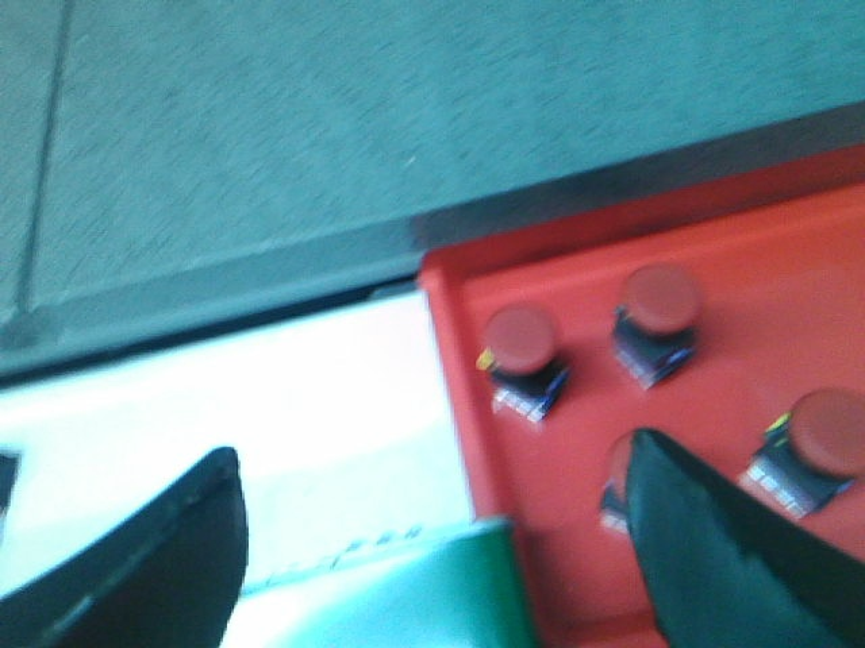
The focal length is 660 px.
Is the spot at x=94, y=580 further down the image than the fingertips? Yes.
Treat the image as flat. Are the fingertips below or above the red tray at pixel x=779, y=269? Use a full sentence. The fingertips appear below the red tray at pixel x=779, y=269 in the image.
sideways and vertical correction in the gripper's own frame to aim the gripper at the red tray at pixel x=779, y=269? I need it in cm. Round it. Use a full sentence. The sideways and vertical offset from the gripper's axis to the red tray at pixel x=779, y=269 is 20 centimetres to the right and 5 centimetres down.
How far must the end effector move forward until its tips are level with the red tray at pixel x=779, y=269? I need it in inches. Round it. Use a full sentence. The along-axis distance from the fingertips to the red tray at pixel x=779, y=269 works out to 11 inches.
